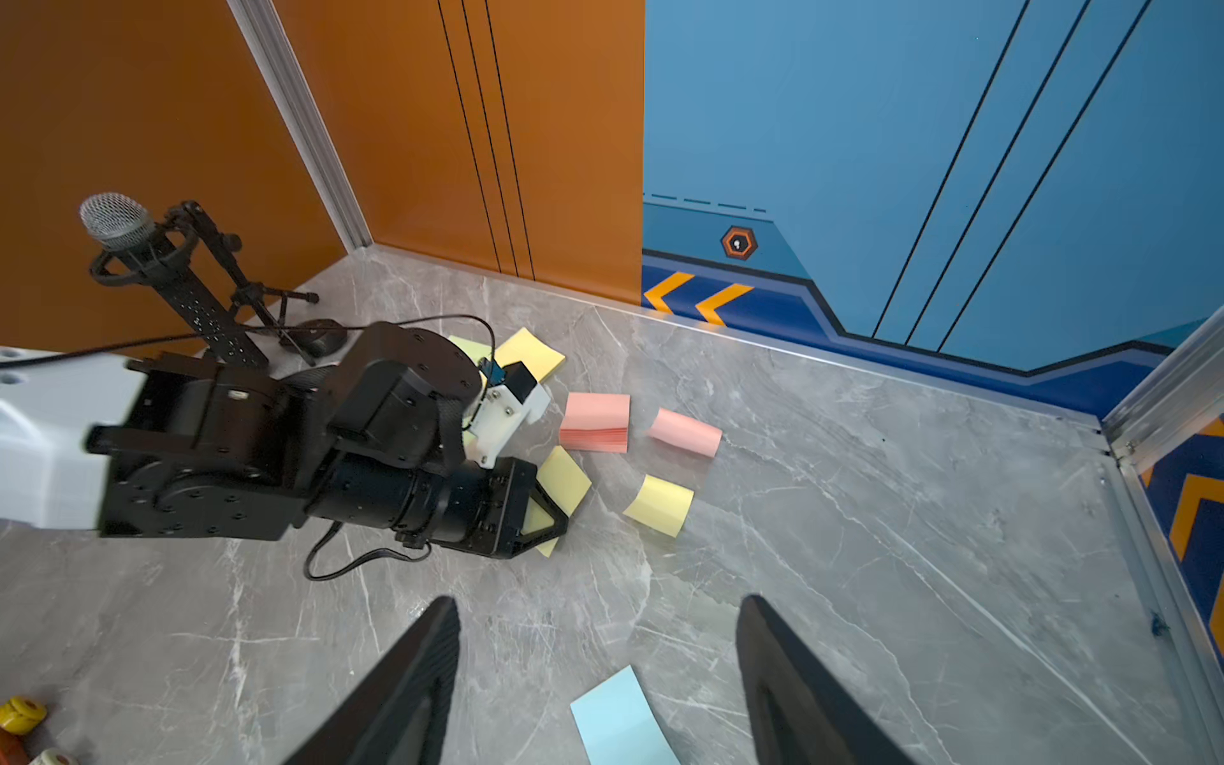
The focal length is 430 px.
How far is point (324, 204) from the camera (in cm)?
81.6
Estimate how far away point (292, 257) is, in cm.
78.5
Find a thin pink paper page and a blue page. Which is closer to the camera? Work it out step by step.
Thin pink paper page: at (682, 431), depth ≈ 48.4 cm
Blue page: at (622, 737), depth ≈ 30.4 cm
Depths: 30.4 < 48.4
Closer to the camera: blue page
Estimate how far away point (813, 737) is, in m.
0.064
